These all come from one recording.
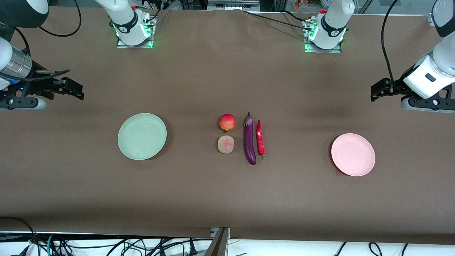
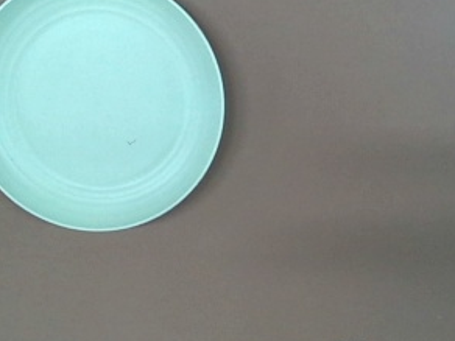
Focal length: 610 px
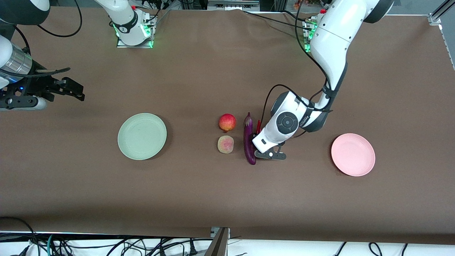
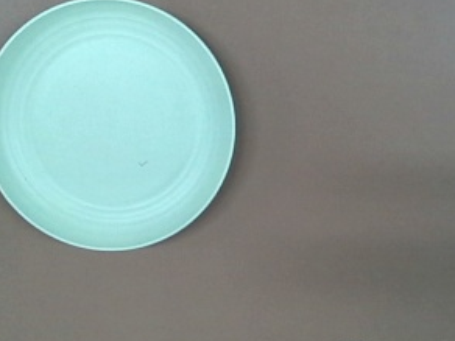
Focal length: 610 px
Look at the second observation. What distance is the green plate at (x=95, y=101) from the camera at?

53 centimeters.

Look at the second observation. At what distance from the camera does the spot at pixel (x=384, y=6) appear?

52 centimeters.

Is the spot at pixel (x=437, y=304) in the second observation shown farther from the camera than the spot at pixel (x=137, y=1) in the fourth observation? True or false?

True.

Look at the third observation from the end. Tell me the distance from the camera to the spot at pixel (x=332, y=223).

56 centimeters.

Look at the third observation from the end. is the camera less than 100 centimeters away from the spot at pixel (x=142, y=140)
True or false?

True.

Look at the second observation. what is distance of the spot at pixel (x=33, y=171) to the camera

54 centimeters.

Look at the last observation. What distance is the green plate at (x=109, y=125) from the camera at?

54 centimeters.

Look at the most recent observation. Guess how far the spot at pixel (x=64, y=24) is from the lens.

52 centimeters.

